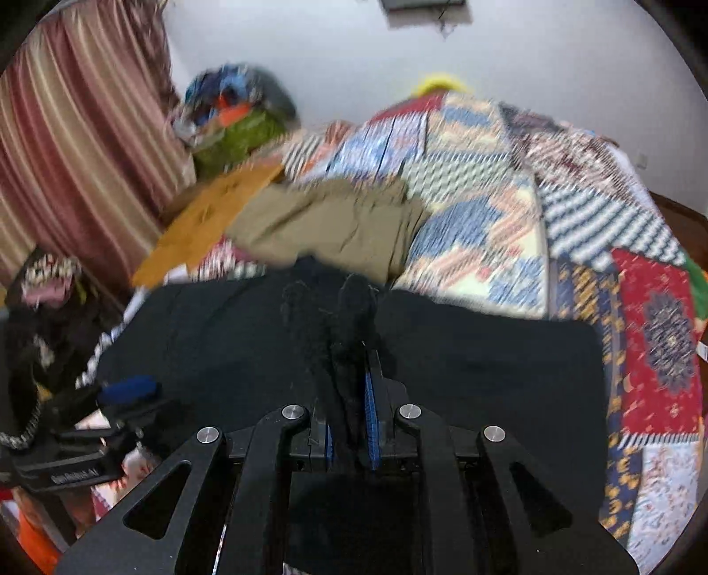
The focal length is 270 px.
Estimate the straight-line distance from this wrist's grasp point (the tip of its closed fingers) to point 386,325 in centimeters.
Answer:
7.3

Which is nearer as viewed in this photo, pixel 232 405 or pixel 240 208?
pixel 232 405

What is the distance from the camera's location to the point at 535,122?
0.406 meters

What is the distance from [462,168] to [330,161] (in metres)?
0.314

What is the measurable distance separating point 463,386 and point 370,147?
535 millimetres

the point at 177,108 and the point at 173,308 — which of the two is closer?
the point at 173,308

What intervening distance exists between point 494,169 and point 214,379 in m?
0.479

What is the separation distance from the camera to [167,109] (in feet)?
4.188

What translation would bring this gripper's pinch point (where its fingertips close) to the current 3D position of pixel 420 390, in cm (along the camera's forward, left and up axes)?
(1.7, -4.1, -1.9)

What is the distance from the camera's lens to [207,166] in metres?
1.426

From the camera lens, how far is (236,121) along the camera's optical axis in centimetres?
121.6

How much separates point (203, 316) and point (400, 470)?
0.848 feet

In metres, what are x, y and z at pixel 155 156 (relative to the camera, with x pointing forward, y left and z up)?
(1.210, 1.165, 0.833)

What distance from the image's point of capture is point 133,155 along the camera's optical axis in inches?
43.14

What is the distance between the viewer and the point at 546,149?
0.325 metres

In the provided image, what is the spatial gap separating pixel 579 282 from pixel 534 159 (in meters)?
0.262

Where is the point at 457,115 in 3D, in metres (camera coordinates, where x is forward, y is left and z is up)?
(0.477, -0.246, 0.396)

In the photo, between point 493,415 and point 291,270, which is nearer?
point 493,415

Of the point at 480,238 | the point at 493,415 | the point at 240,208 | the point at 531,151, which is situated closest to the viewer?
the point at 493,415

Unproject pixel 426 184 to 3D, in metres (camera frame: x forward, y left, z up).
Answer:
(0.429, -0.137, 0.186)

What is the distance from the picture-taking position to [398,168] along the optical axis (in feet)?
1.541

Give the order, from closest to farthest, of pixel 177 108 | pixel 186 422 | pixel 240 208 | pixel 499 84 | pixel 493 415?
pixel 493 415 < pixel 186 422 < pixel 240 208 < pixel 499 84 < pixel 177 108

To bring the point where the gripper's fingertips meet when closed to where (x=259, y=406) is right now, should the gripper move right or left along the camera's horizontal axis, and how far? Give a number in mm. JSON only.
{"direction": "left", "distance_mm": 65}

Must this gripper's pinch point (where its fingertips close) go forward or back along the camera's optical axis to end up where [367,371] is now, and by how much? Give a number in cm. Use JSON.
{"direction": "back", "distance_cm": 3.2}

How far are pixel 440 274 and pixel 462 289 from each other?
0.027 metres

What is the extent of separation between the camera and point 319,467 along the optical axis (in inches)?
2.50

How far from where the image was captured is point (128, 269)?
1.189 m
